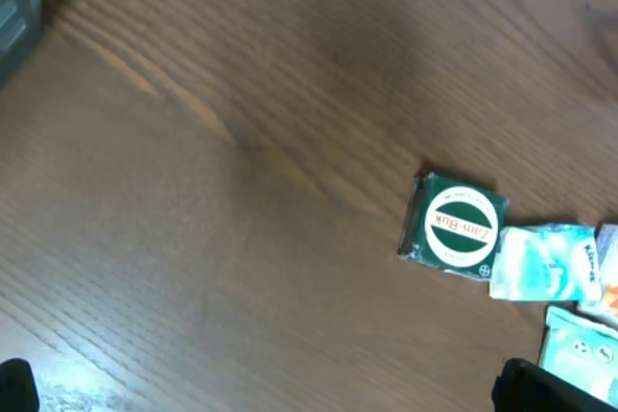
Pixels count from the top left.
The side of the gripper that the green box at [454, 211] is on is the right.
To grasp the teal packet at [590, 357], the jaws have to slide right.
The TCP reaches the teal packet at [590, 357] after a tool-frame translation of 0.242 m to the right, 0.170 m down and 0.196 m forward.
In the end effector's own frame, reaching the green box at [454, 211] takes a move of 0.134 m to the right, 0.068 m down and 0.229 m forward.
